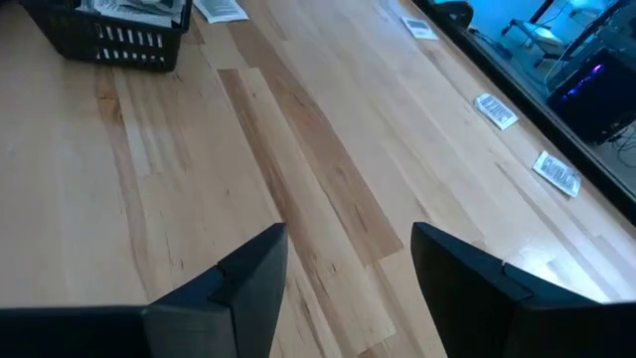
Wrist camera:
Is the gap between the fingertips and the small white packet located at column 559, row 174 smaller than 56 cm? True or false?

true

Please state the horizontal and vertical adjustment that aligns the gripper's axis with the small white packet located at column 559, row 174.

right 28.1 cm and down 7.9 cm

